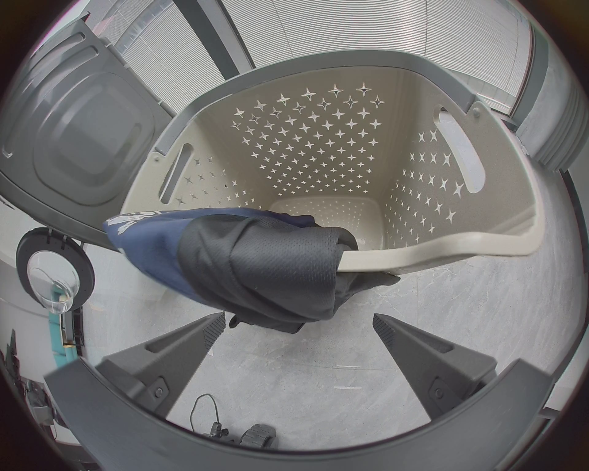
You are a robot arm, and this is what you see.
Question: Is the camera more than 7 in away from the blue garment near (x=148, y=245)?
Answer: nope

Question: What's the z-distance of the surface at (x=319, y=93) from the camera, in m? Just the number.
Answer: 0.183

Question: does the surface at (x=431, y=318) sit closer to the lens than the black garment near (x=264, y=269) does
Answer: nope

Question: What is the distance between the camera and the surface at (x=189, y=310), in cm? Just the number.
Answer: 46.4

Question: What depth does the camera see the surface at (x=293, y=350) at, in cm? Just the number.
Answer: 34.4

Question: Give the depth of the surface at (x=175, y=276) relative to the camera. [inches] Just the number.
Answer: 4.2

